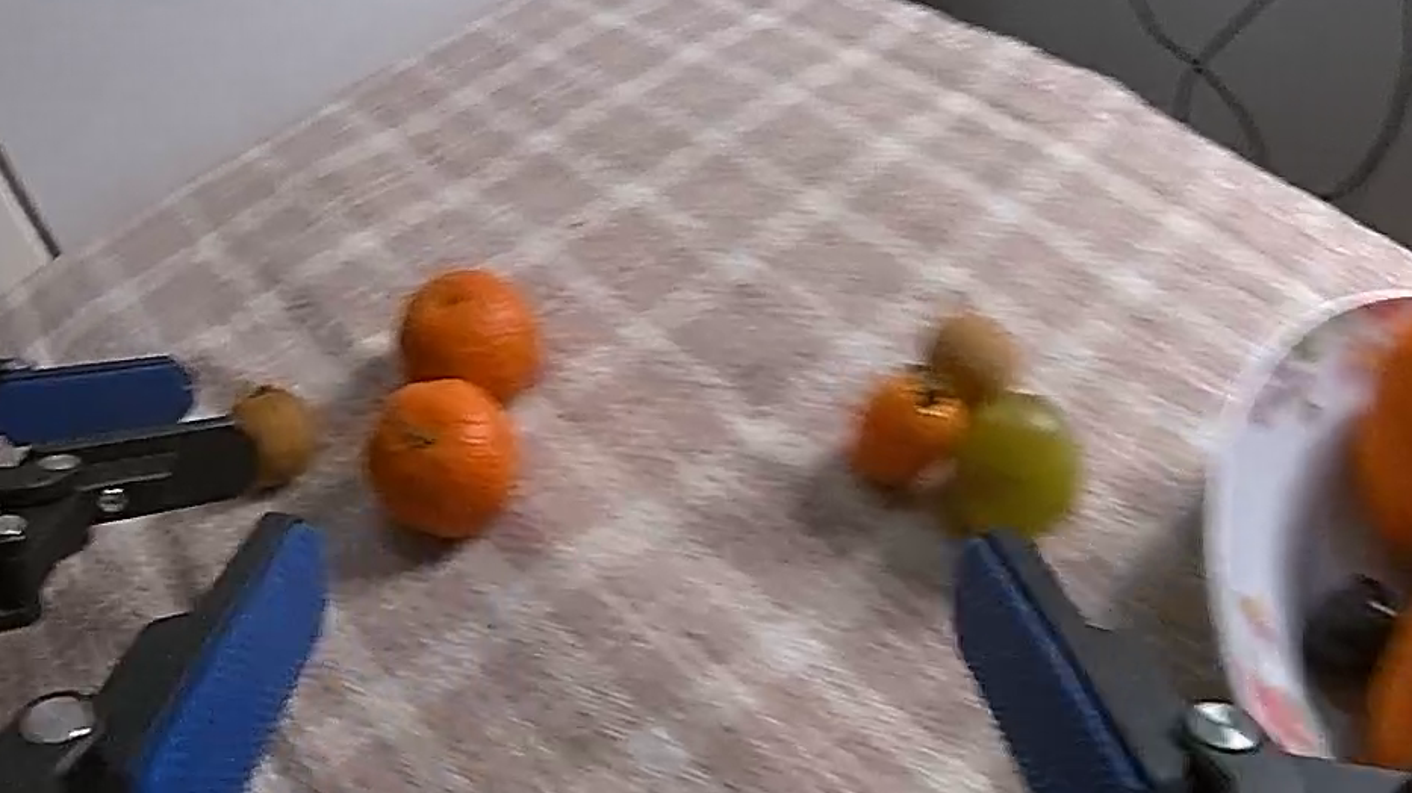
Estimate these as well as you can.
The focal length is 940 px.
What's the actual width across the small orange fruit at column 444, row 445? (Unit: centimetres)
About 3.6 centimetres

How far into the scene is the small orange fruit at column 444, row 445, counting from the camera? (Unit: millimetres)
About 210 millimetres

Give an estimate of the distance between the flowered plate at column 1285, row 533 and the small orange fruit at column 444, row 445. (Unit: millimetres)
About 199 millimetres

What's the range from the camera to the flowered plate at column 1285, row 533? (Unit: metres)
About 0.172 metres

